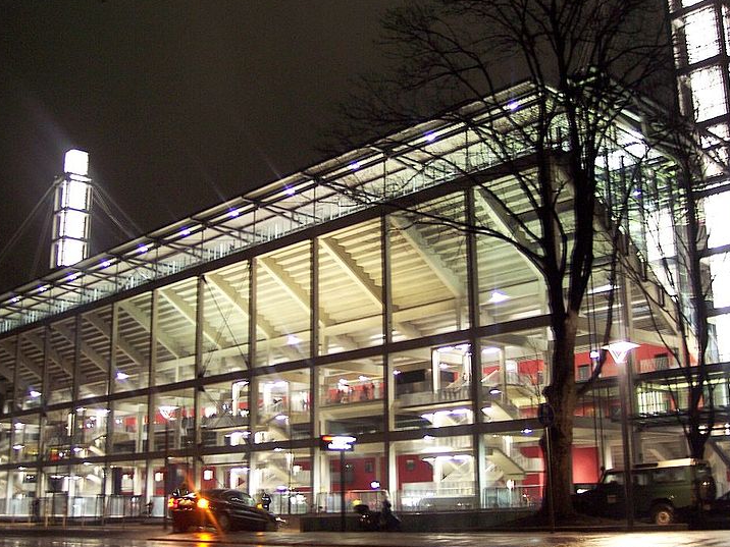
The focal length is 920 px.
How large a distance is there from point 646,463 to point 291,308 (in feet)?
102

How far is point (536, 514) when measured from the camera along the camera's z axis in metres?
25.3

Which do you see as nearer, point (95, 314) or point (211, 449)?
point (211, 449)

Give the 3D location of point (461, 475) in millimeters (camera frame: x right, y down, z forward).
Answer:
(4986, 10450, 47244)

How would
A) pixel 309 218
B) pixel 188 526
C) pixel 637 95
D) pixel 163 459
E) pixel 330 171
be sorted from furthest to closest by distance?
pixel 163 459, pixel 309 218, pixel 330 171, pixel 188 526, pixel 637 95

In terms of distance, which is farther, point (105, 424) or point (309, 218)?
point (105, 424)

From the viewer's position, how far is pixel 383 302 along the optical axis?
45.4 meters

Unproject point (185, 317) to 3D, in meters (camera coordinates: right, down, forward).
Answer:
(-12.14, 2.96, 62.00)

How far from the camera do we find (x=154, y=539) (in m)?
28.0

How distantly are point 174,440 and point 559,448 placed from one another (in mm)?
41074

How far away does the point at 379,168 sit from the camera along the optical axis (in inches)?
1853

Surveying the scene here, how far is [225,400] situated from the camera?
211 feet

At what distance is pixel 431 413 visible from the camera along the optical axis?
44.6m

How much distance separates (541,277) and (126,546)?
90.3 ft

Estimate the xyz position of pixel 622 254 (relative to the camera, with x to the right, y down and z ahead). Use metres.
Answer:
(10.14, -0.76, 35.94)

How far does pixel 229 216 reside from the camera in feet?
171

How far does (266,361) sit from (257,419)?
816 cm

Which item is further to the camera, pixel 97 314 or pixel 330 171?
pixel 97 314

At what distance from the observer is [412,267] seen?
4734 cm

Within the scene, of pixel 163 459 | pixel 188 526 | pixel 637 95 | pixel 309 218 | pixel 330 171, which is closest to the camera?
pixel 637 95

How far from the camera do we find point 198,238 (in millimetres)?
56668

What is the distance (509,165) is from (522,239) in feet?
59.0

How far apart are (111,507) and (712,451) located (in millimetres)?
32618
